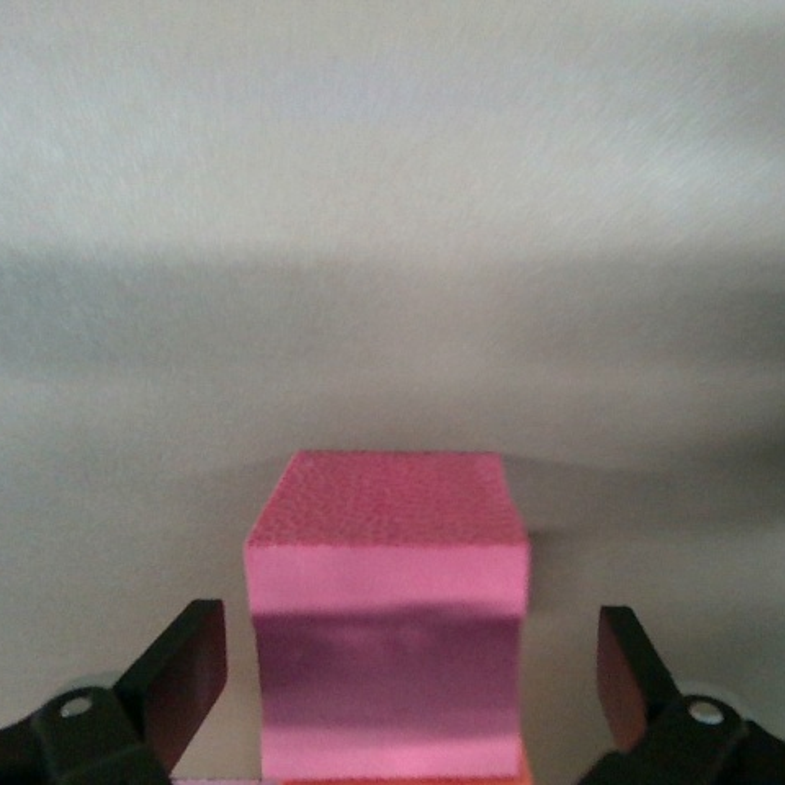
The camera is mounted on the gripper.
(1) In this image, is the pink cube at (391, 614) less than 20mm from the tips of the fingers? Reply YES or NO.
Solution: NO
